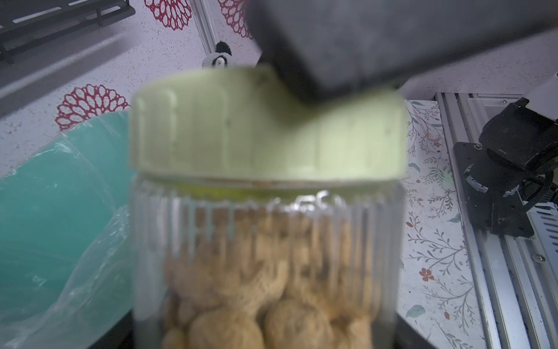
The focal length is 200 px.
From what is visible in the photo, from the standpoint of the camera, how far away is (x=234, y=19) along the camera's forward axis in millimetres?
656

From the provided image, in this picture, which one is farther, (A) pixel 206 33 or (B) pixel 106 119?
(A) pixel 206 33

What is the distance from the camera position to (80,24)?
357mm

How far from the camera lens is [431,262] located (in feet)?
1.028

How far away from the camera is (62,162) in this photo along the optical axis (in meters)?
0.232

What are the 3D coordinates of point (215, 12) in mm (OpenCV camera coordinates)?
(-169, -511, 664)

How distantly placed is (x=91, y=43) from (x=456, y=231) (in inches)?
32.01

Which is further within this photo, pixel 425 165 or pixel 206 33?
pixel 206 33

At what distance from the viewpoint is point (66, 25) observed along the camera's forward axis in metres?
0.340

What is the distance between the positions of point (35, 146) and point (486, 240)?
818 mm

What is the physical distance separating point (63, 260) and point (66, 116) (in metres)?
0.335

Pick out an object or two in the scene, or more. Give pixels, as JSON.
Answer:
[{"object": "peanuts", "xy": [257, 286]}]

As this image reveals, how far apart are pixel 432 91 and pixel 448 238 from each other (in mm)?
436

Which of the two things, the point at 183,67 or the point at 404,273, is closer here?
the point at 404,273

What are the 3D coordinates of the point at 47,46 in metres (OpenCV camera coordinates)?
(-0.360, -0.196, 0.322)

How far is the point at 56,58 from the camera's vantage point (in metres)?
0.386

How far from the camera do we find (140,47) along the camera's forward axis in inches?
20.99

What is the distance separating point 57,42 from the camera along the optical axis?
33.2 centimetres
